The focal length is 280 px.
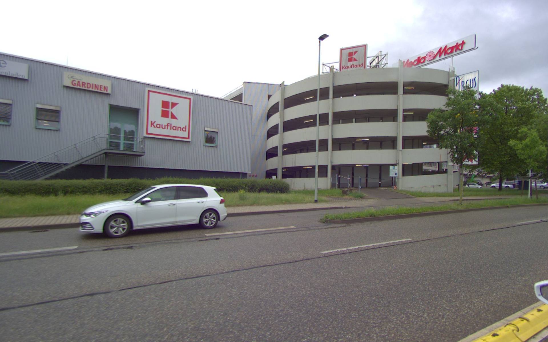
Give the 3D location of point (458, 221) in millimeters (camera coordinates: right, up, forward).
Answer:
(6644, -1684, 10241)

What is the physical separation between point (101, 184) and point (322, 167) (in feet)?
87.2

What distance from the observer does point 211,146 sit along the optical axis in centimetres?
2743

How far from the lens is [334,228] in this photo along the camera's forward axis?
8.96 metres

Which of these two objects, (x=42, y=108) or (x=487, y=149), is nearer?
(x=42, y=108)

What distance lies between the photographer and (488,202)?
16.4 m

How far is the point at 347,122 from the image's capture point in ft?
102

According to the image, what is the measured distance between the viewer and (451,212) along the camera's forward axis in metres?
12.9

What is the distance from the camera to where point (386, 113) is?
34200 millimetres

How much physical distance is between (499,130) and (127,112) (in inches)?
1645

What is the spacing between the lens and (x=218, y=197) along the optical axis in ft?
31.1

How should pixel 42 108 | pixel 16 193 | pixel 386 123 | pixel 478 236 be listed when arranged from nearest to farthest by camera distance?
pixel 478 236, pixel 16 193, pixel 42 108, pixel 386 123

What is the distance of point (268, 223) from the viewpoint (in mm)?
9994

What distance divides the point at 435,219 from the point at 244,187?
12.9 m

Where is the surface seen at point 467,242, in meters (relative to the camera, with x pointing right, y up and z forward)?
(4.60, -1.60, 6.74)

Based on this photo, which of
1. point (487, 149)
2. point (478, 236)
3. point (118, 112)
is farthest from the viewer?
point (487, 149)

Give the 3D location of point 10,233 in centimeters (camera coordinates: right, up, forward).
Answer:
(-774, -169, 820)

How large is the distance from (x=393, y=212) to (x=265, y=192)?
31.2 feet

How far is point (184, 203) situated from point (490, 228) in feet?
31.2

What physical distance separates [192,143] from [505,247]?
79.6 ft

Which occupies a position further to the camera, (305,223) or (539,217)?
(539,217)

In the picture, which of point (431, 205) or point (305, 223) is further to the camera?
point (431, 205)

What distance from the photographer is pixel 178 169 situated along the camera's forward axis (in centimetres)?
2583
